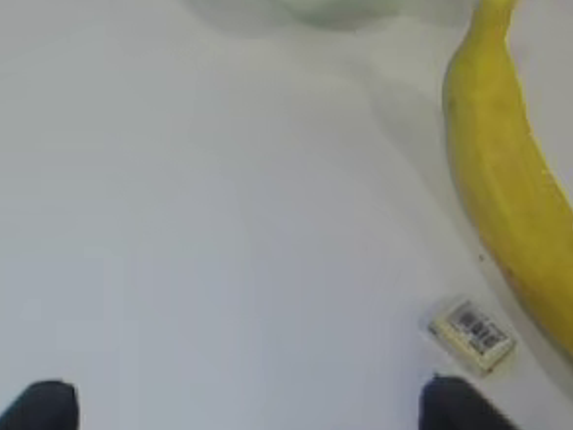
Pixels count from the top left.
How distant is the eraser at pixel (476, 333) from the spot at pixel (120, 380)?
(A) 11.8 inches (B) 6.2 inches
B
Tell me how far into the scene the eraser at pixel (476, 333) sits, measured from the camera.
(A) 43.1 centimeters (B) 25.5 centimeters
A
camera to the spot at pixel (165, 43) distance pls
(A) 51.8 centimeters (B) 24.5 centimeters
A
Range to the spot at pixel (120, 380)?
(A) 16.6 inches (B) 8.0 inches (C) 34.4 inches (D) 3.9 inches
A
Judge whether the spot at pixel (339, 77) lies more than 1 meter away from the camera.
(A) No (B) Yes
A
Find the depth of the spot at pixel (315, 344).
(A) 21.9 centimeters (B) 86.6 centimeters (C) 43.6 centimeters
C
